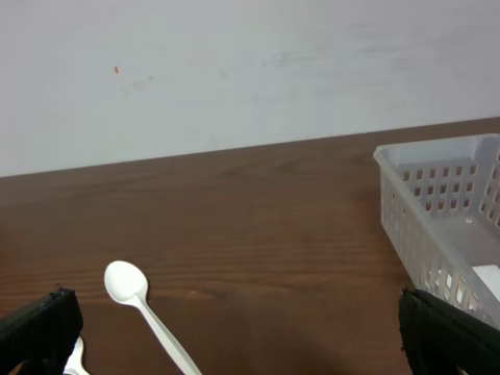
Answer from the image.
- After a horizontal flip of this photo, the white spoon seen at [125, 281] would be on which side of the gripper: right or left?
[a] left [b] right
- b
- If this photo were flipped vertically, which side would the white spoon seen at [125, 281] be on, left or right?
[a] right [b] left
- b
